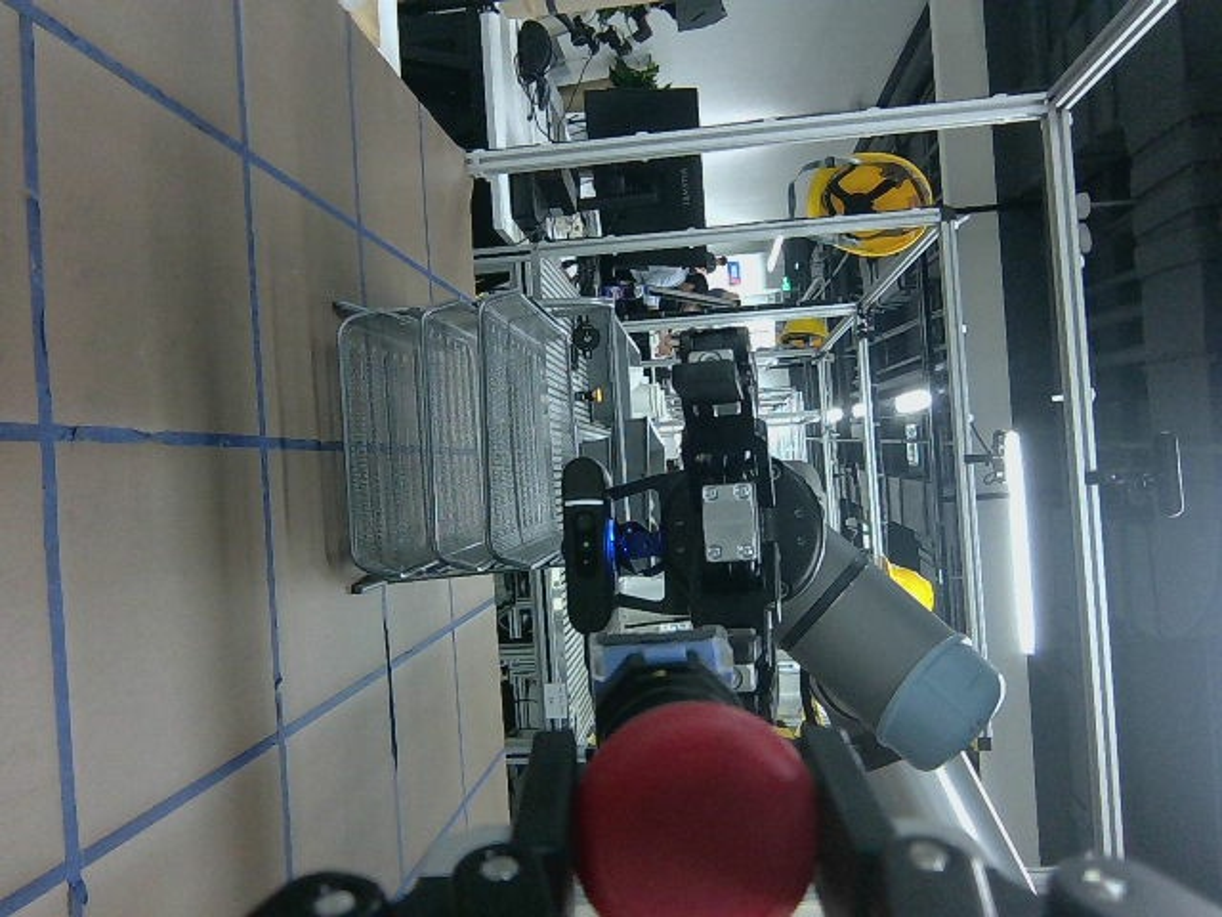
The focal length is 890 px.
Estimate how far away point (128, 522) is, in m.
0.555
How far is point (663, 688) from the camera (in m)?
0.161
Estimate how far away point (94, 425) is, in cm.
52.9
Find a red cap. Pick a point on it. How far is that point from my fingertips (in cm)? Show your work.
Where the fingertips would meet: at (685, 779), depth ≈ 16.0 cm
Red cap: at (692, 814), depth ≈ 12.3 cm
Forward = object depth - fingertip depth = 12.3 - 16.0 = -3.7 cm
Right of the fingertips ≈ -0.2 cm
Down from the fingertips ≈ -0.8 cm
Total distance = √(forward² + right² + down²) = √((-3.7)² + (-0.2)² + (-0.8)²) = 3.8 cm
